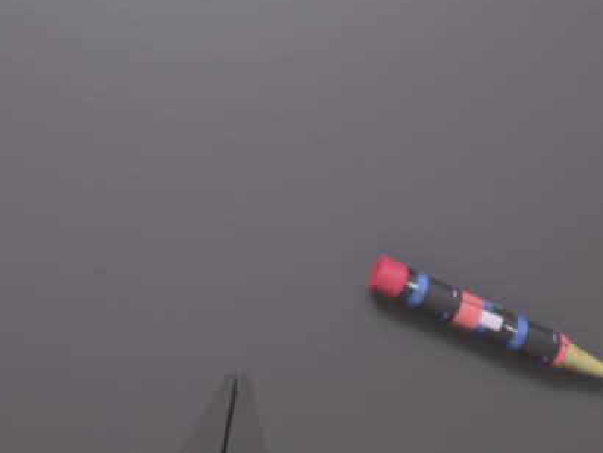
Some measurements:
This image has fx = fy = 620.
Give the 3D distance separating the spot at x=119, y=31 and the marker @ x=483, y=319. Roughly is fine.
Answer: Around 9 in.
How far away from the viewer does the spot at x=119, y=31 sit? Roughly is fine.
Answer: Around 11 in.
For this image, determine the depth of the marker @ x=483, y=319. Roughly is fine.
Answer: Around 12 in.
